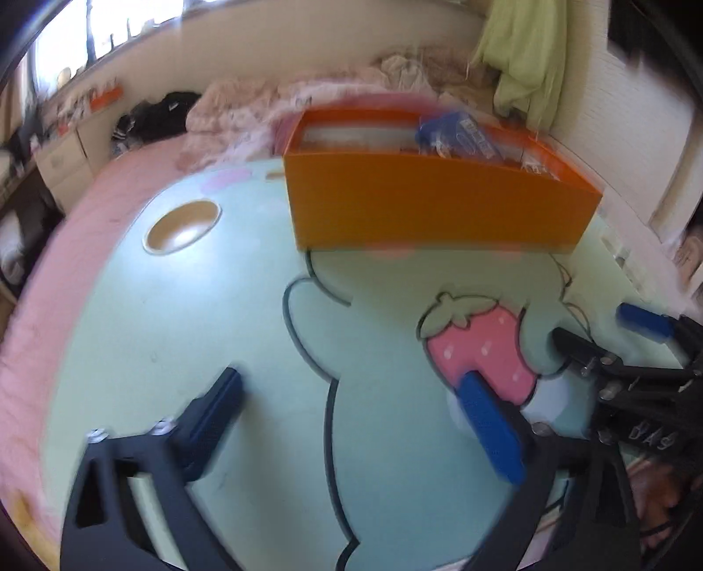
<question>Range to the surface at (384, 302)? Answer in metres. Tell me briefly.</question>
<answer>The surface at (384, 302) sits 0.136 m from the camera.</answer>
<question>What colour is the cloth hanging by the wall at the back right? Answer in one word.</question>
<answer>Green</answer>
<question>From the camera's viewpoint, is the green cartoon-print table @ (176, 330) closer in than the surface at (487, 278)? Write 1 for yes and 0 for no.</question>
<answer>1</answer>
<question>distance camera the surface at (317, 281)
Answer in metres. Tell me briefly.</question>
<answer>Relative to the camera, the surface at (317, 281) sits at a depth of 0.144 m.</answer>
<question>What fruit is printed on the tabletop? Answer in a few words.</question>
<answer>A pink strawberry with a green top</answer>
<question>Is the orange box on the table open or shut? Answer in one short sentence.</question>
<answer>The orange box is open at the top.</answer>
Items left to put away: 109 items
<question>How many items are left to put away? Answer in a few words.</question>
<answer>109 items</answer>
